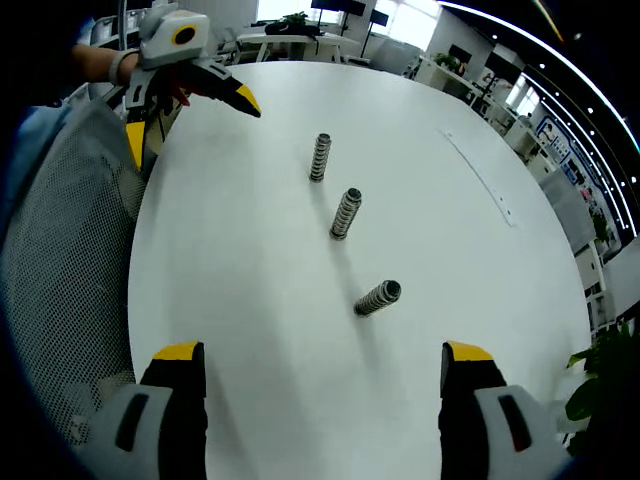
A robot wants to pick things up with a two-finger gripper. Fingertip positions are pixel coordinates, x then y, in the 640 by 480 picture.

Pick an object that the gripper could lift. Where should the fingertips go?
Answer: [[369, 327], [381, 274]]

